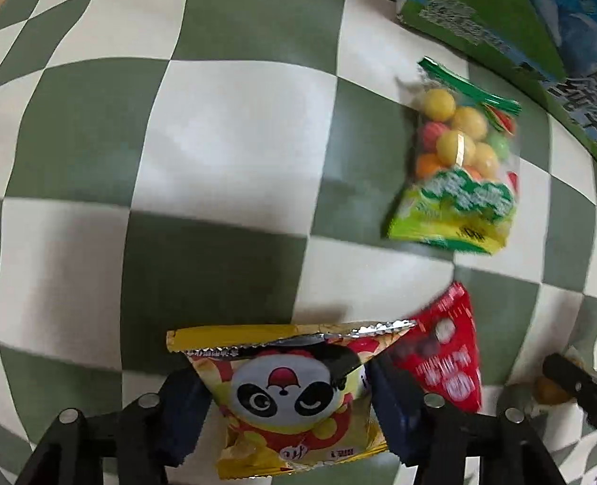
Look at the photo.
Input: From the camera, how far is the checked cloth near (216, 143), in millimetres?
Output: 104
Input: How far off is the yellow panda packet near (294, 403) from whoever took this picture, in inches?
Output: 3
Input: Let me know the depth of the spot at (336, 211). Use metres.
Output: 0.11
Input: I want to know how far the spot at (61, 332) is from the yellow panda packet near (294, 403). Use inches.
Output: 4
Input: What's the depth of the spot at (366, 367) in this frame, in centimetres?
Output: 9
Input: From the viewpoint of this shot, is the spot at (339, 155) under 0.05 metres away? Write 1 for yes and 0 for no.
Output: 0
